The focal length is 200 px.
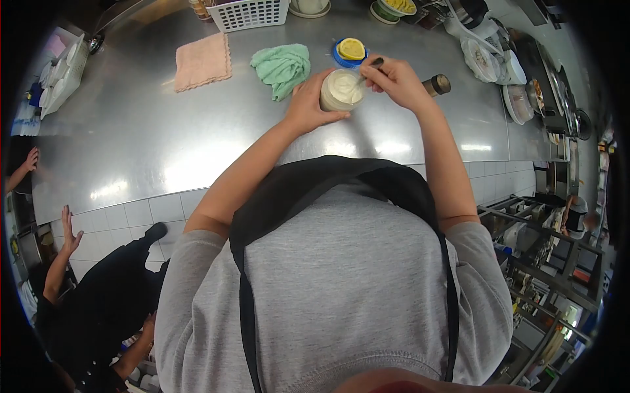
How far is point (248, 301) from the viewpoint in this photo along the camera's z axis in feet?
0.40

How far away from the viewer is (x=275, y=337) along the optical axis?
11.4 cm

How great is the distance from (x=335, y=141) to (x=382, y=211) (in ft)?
0.81

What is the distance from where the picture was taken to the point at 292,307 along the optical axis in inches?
5.15

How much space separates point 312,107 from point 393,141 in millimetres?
197

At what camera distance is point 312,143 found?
0.39 m

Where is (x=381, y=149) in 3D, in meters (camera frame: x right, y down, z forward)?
(0.144, -0.107, 0.407)

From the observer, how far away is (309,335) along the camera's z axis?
11.9cm

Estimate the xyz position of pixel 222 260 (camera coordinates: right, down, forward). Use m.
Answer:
(-0.074, 0.049, 0.145)

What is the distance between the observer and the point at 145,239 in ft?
3.61

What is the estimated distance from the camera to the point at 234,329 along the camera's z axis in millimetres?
115

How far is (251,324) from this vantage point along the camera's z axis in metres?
0.11

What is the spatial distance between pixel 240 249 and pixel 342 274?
0.269ft

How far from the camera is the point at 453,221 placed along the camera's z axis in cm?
25.2

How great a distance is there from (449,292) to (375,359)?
87 millimetres

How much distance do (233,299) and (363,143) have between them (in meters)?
0.38

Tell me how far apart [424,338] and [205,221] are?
0.27m

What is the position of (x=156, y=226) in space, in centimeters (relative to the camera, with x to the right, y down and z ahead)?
(-113.3, 19.8, 111.4)
